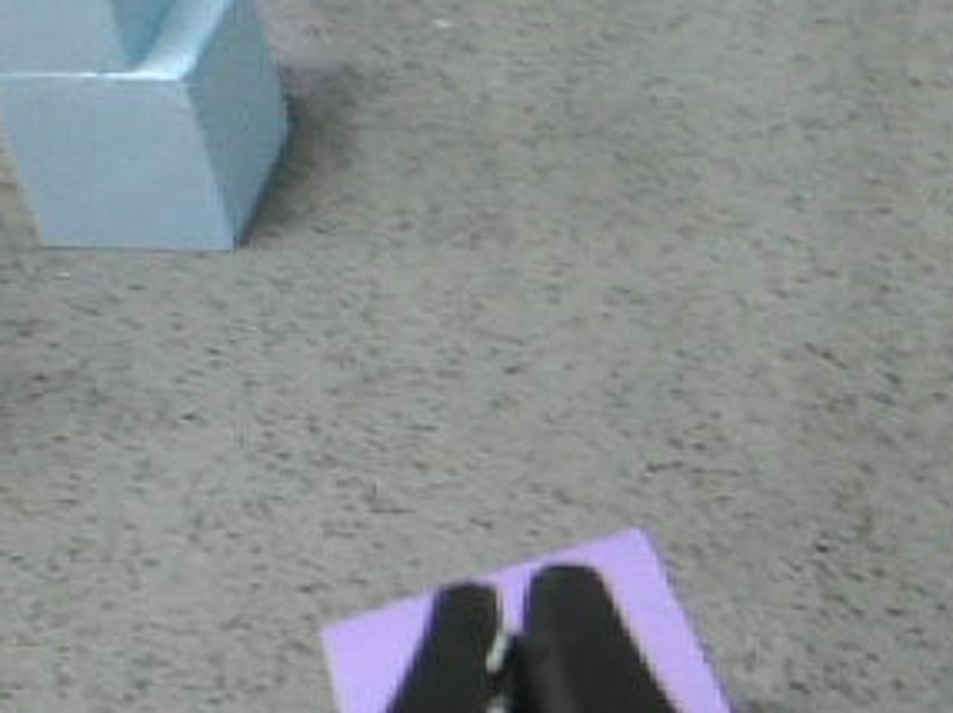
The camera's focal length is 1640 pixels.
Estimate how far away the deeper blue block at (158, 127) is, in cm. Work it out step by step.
True size ≈ 8.1 cm
Edge pixels: (21, 179), (280, 83)
Apparent size = √((280 − 21)² + (179 − 83)²) = 276 px
Depth = focal length × true size / apparent size = 1640 × 8.1 / 276 = 48.1 cm
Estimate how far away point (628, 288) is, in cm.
44.2
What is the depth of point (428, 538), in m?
0.381
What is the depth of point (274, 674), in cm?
35.6
